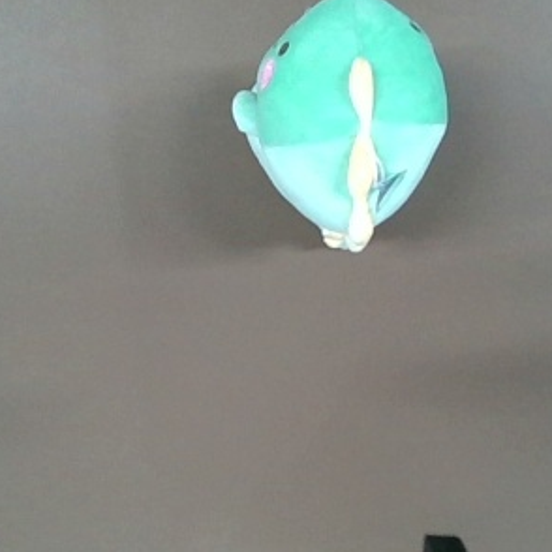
1. Is the breadth of the green plush dinosaur smaller than 0.07 metres? (Y/N)
N
